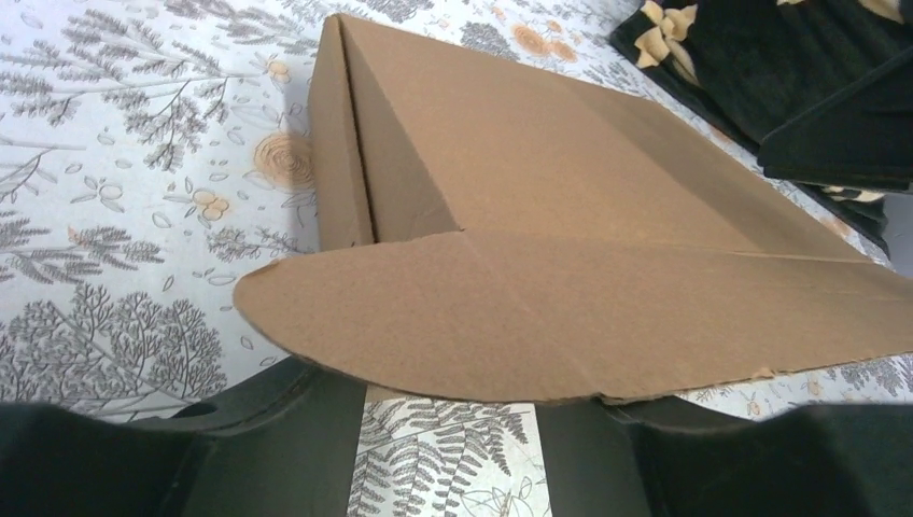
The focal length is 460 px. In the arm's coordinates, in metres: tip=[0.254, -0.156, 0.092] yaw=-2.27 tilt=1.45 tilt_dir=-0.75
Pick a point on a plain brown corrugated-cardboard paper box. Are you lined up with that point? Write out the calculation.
Plain brown corrugated-cardboard paper box: at (594, 264)
Where the gripper would land if it went straight down: (451, 321)
Error right in the image ≈ 0.021 m
Error up in the image ≈ 0.002 m
Image right, in the arm's axes = (cos(yaw), sin(yaw)) = (cos(-2.27), sin(-2.27)) = (-0.644, -0.765)
Image up, in the arm's axes = (-sin(yaw), cos(yaw)) = (0.765, -0.644)
Move = error right × image right + error up × image up = 0.021 × (-0.644, -0.765) + 0.002 × (0.765, -0.644) = (-0.012, -0.017) m
Goal = tip + move = (0.254, -0.156) + (-0.012, -0.017) = (0.242, -0.173) m
Distance to move = √((-0.012)² + (-0.017)²) = 0.021 m
Lined up (within 0.02 m)? 0.021 ≥ 0.02, so no
